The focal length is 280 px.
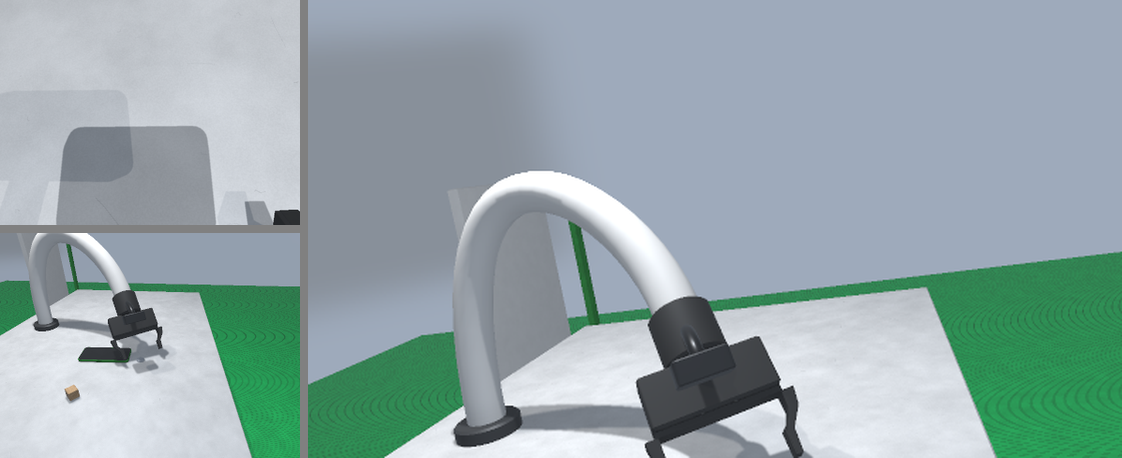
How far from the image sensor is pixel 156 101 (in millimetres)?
137

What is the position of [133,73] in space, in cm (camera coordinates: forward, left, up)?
(14.5, 0.9, 2.0)

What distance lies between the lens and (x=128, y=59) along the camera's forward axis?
149 mm

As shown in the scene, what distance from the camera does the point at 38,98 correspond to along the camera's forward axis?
14.2 centimetres

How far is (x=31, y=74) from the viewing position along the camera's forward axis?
14.8 centimetres

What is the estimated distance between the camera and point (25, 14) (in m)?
0.167

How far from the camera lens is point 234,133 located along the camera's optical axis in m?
0.128

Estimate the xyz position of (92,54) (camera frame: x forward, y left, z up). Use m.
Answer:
(0.151, 0.031, 0.032)

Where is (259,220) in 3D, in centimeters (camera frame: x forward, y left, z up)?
(11.2, -4.3, -4.2)

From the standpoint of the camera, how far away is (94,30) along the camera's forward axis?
0.519ft

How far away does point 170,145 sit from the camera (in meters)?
0.127

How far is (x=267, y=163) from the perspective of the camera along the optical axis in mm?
121
